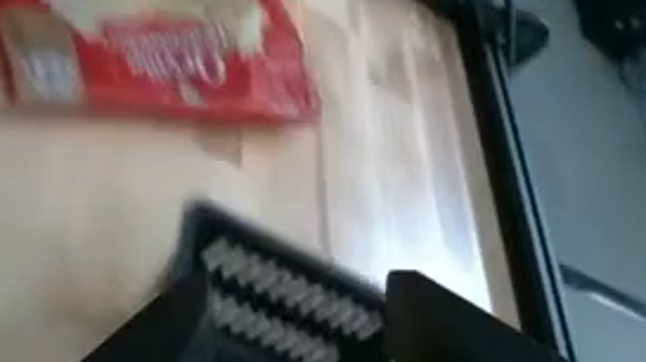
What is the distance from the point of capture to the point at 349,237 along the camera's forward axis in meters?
0.373

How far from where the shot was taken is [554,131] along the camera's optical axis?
2.691 meters

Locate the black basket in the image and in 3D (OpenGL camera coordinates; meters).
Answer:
[270,308], at (-0.019, -0.046, -0.275)

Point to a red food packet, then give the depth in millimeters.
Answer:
(133, 43), 317 millimeters

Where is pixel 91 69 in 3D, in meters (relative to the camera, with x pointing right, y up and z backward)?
(-0.089, 0.043, -0.290)

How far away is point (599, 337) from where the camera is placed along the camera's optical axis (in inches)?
87.83

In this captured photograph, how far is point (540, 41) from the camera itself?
0.578 metres

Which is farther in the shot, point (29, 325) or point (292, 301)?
point (292, 301)

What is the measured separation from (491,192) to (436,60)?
99 millimetres

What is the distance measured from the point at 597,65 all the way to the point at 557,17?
25.6 cm

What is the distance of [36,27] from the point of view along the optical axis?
0.930ft

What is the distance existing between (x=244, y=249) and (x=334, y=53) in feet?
0.696

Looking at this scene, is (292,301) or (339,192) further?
(339,192)

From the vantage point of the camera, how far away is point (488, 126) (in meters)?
0.509

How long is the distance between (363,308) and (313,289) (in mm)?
22

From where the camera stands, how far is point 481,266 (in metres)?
0.436

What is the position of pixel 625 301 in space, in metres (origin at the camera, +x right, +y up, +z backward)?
(0.905, -0.365, -2.427)

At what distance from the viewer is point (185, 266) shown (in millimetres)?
232

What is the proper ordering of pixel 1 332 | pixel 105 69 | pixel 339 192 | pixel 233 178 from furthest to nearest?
pixel 339 192 → pixel 233 178 → pixel 105 69 → pixel 1 332
